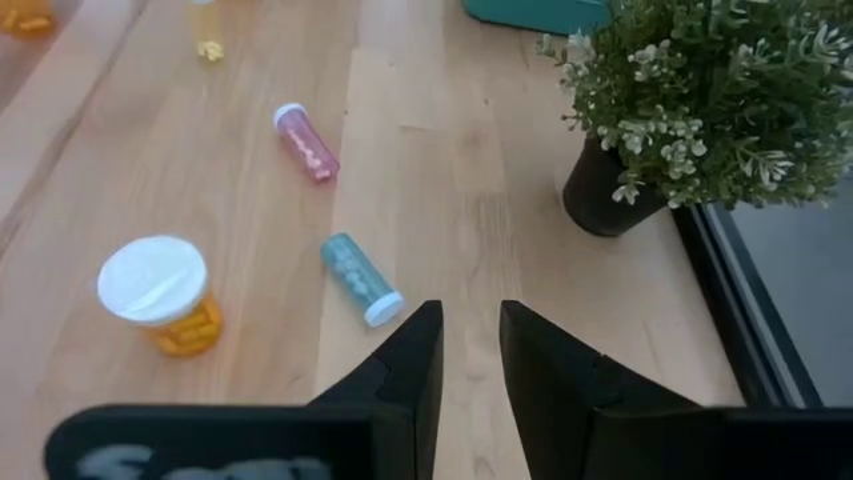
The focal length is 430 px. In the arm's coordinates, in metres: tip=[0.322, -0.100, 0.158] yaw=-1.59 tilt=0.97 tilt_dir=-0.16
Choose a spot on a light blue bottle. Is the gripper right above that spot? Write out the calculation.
Light blue bottle: at (380, 300)
Where the gripper would land: (387, 438)
Error right in the picture ≈ -0.011 m
Error up in the picture ≈ 0.073 m
Picture right, in the arm's axes = (cos(yaw), sin(yaw)) = (cos(-1.59), sin(-1.59)) = (-0.019, -1.000)
Picture up, in the arm's axes = (-sin(yaw), cos(yaw)) = (1.000, -0.019)
Move = error right × picture right + error up × picture up = -0.011 × (-0.019, -1.000) + 0.073 × (1.000, -0.019) = (0.073, 0.010) m
New position = tip + move = (0.322, -0.100) + (0.073, 0.010) = (0.395, -0.090) m
Length of the move = √(0.073² + 0.010²) = 0.074 m
Lined up (within 0.02 m)? 0.074 ≥ 0.02, so no
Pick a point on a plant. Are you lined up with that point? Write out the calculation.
Plant: at (709, 82)
Where the gripper would land: (387, 438)
Error right in the picture ≈ 0.140 m
Error up in the picture ≈ 0.150 m
Picture right, in the arm's axes = (cos(yaw), sin(yaw)) = (cos(-1.59), sin(-1.59)) = (-0.019, -1.000)
Picture up, in the arm's axes = (-sin(yaw), cos(yaw)) = (1.000, -0.019)
Move = error right × picture right + error up × picture up = 0.140 × (-0.019, -1.000) + 0.150 × (1.000, -0.019) = (0.147, -0.143) m
New position = tip + move = (0.322, -0.100) + (0.147, -0.143) = (0.469, -0.243) m
Length of the move = √(0.147² + (-0.143)²) = 0.205 m
Lined up (within 0.02 m)? 0.205 ≥ 0.02, so no
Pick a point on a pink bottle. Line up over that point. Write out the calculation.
Pink bottle: at (309, 148)
Where the gripper would land: (387, 438)
Error right in the picture ≈ -0.074 m
Error up in the picture ≈ 0.202 m
Picture right, in the arm's axes = (cos(yaw), sin(yaw)) = (cos(-1.59), sin(-1.59)) = (-0.019, -1.000)
Picture up, in the arm's axes = (-sin(yaw), cos(yaw)) = (1.000, -0.019)
Move = error right × picture right + error up × picture up = -0.074 × (-0.019, -1.000) + 0.202 × (1.000, -0.019) = (0.203, 0.070) m
New position = tip + move = (0.322, -0.100) + (0.203, 0.070) = (0.525, -0.030) m
Length of the move = √(0.203² + 0.070²) = 0.215 m
Lined up before the move (within 0.02 m)? 0.215 ≥ 0.02, so no
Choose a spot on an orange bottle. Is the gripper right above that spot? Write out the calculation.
Orange bottle: at (28, 22)
Where the gripper would land: (387, 438)
Error right in the picture ≈ -0.303 m
Error up in the picture ≈ 0.287 m
Picture right, in the arm's axes = (cos(yaw), sin(yaw)) = (cos(-1.59), sin(-1.59)) = (-0.019, -1.000)
Picture up, in the arm's axes = (-sin(yaw), cos(yaw)) = (1.000, -0.019)
Move = error right × picture right + error up × picture up = -0.303 × (-0.019, -1.000) + 0.287 × (1.000, -0.019) = (0.293, 0.298) m
New position = tip + move = (0.322, -0.100) + (0.293, 0.298) = (0.615, 0.198) m
Length of the move = √(0.293² + 0.298²) = 0.418 m
Lined up (within 0.02 m)? 0.418 ≥ 0.02, so no
